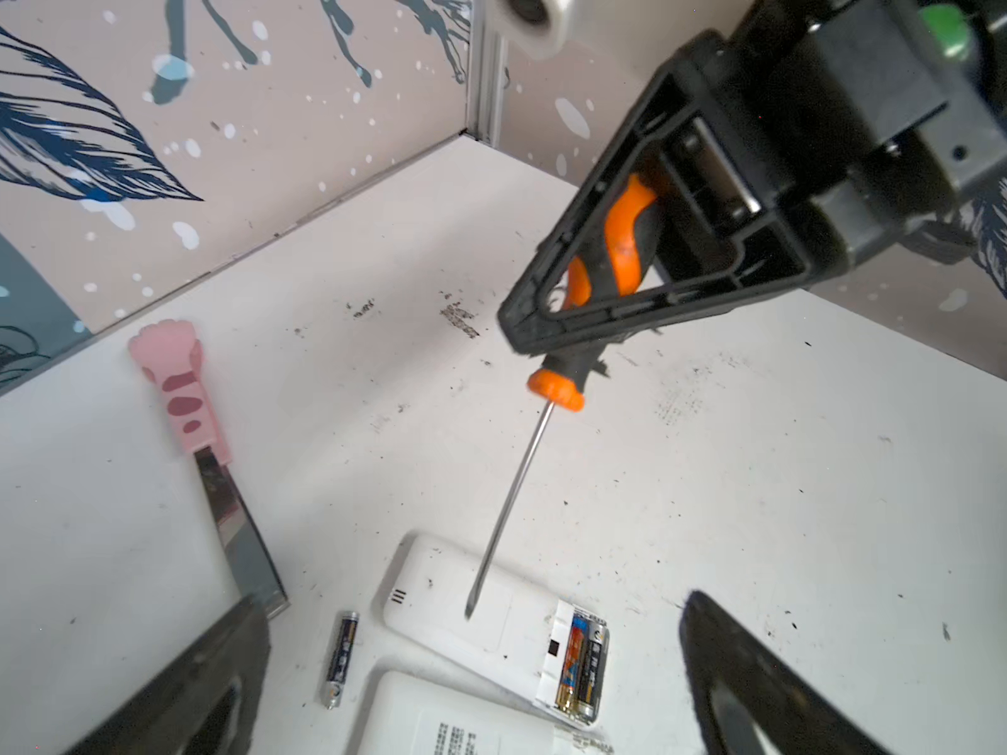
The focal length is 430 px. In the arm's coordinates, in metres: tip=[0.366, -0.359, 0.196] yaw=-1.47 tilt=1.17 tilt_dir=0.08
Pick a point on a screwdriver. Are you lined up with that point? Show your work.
Screwdriver: pixel (554, 387)
Spot straight below the gripper: (449, 696)
Offset right in the image ≈ 0.027 m
Offset up in the image ≈ 0.061 m
Image right, in the arm's axes = (cos(yaw), sin(yaw)) = (cos(-1.47), sin(-1.47)) = (0.101, -0.995)
Image up, in the arm's axes = (-sin(yaw), cos(yaw)) = (0.995, 0.101)
Move = offset right × image right + offset up × image up = 0.027 × (0.101, -0.995) + 0.061 × (0.995, 0.101) = (0.063, -0.021) m
Target = tip + move = (0.366, -0.359) + (0.063, -0.021) = (0.429, -0.380) m
Distance to move = √(0.063² + (-0.021)²) = 0.066 m
Lined up (within 0.02 m)? 0.066 ≥ 0.02, so no
